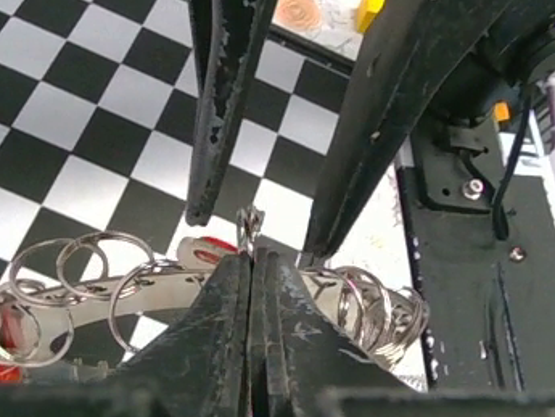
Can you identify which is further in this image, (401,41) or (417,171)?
(417,171)

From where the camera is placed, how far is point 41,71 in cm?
40.3

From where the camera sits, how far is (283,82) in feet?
1.51

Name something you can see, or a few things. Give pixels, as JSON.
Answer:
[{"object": "keyring", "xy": [119, 290]}]

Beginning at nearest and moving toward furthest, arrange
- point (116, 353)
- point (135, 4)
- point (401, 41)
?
1. point (401, 41)
2. point (116, 353)
3. point (135, 4)

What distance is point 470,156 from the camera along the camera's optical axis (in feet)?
1.62

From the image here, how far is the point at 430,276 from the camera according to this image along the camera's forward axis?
1.474 ft

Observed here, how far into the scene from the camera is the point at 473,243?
472 mm

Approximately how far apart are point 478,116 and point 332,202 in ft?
1.28

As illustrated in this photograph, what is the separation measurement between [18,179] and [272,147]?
152 mm

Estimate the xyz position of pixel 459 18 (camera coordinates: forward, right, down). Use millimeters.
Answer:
(118, 31, -33)

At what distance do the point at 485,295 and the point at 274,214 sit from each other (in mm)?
154

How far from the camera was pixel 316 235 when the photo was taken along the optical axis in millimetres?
142

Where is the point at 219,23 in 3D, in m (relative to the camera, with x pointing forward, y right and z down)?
(0.120, -0.010, -0.032)

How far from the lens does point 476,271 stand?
463 millimetres

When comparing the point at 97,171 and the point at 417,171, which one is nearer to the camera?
the point at 97,171

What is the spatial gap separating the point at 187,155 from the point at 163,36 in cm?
8.9

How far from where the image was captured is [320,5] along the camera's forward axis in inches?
20.85
